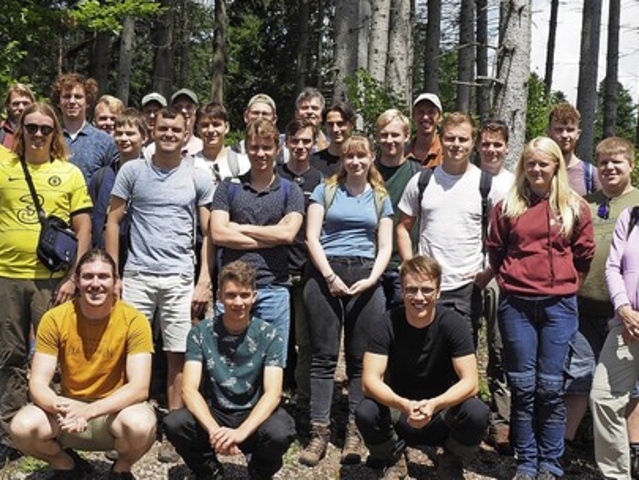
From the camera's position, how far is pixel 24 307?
4781mm

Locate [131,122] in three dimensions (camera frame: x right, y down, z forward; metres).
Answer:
(-1.42, -0.89, 5.70)

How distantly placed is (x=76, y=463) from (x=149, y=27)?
67.0 ft

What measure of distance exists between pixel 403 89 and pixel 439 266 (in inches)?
288

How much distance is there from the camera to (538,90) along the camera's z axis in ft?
63.0

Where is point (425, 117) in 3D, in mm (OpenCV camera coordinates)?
(820, -953, 6012)

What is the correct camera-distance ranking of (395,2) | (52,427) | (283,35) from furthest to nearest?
(283,35)
(395,2)
(52,427)

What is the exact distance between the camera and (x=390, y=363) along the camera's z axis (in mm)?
4840

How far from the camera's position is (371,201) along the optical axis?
5.18m

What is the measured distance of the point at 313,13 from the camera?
29515mm

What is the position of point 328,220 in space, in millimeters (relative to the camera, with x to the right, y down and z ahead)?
(62, -132, 5136)

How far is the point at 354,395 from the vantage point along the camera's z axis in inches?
203

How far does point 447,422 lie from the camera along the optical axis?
468 cm

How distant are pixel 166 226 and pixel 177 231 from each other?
82mm

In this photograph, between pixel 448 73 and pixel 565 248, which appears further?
pixel 448 73

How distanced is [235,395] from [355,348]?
96 centimetres

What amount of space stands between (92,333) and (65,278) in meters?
0.57

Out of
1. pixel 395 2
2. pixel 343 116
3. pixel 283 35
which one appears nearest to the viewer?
pixel 343 116

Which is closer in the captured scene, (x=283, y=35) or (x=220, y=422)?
(x=220, y=422)

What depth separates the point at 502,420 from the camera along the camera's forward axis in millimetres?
5598

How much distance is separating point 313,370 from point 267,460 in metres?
0.81

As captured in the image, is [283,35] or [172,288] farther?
[283,35]

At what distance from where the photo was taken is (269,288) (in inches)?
198
